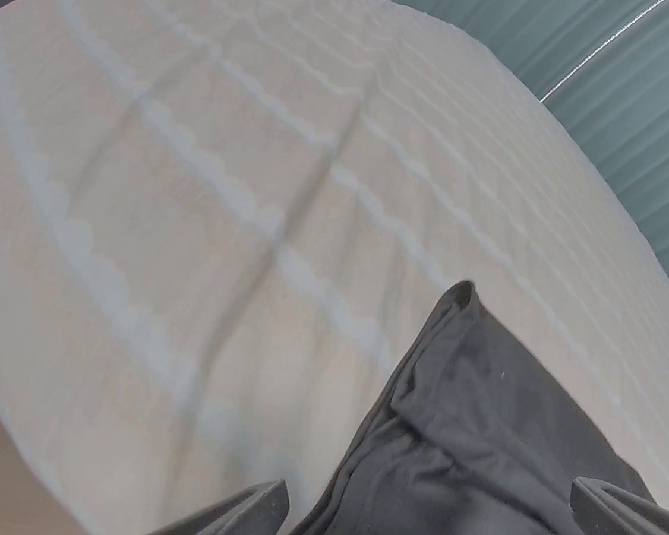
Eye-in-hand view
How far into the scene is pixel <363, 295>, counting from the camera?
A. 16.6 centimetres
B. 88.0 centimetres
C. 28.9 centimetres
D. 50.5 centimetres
A
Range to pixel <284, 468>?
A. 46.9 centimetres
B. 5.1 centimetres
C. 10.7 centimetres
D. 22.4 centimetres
C
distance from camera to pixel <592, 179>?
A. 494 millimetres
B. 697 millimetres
B
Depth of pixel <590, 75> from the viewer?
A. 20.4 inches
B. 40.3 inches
B
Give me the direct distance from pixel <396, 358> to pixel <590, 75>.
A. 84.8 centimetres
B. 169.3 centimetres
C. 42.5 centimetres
B
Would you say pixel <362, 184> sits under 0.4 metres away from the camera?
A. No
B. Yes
B
